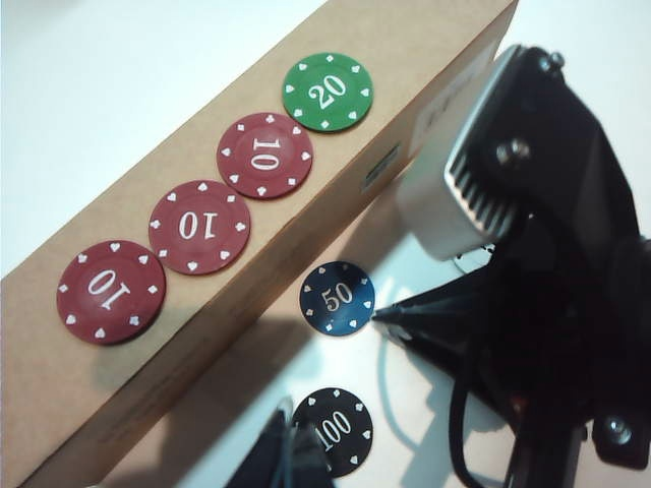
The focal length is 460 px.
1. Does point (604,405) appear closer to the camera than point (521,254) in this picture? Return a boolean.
true
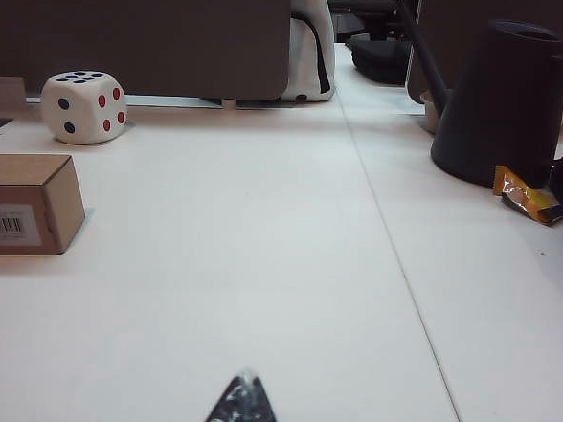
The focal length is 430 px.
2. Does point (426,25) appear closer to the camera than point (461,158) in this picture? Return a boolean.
false
